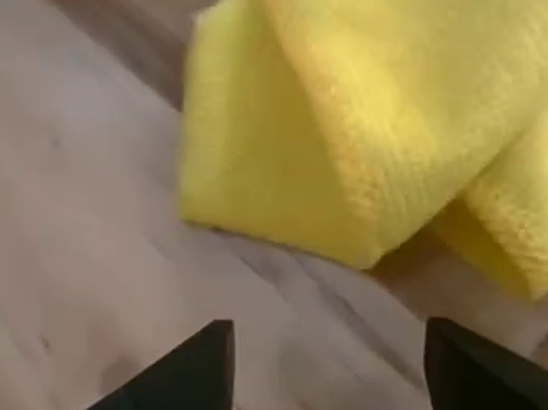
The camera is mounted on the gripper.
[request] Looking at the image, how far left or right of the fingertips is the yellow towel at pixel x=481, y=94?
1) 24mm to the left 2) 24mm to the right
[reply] 2
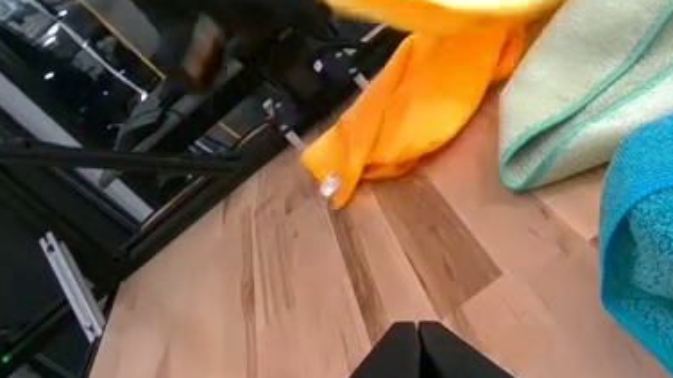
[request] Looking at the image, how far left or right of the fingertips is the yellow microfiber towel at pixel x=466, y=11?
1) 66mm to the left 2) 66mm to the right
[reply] 2
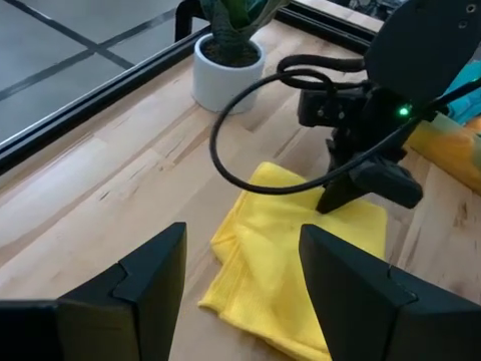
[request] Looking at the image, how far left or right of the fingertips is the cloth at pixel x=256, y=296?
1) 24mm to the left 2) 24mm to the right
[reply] 2
